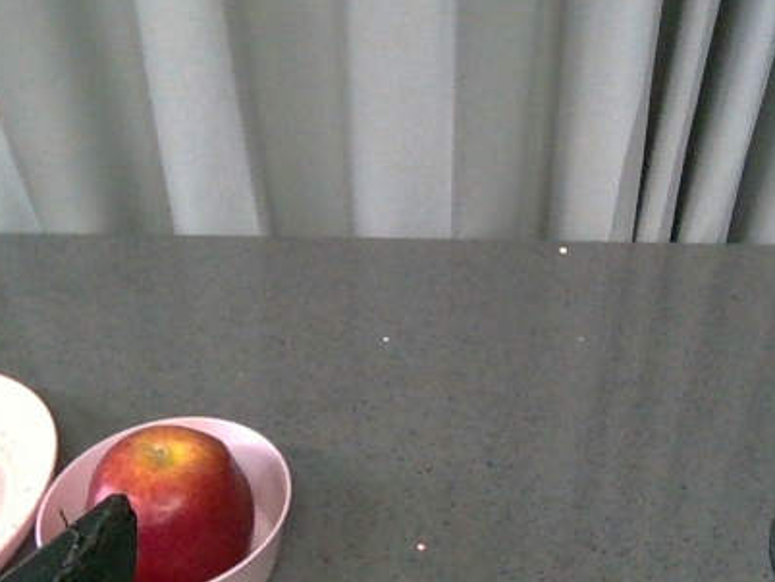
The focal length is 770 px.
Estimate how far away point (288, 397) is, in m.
0.513
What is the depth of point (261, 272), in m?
0.674
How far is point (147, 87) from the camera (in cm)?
67.5
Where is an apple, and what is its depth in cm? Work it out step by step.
Position in the image: (182, 480)
Endpoints: (133, 430), (211, 576)
Size in pixels = sqrt((211 - 133)^2 + (576 - 430)^2) = 166 px
Real size ≈ 8.0 cm
Distance = focal length * real size / size in pixels = 770 * 8.0 / 166 = 37.1 cm
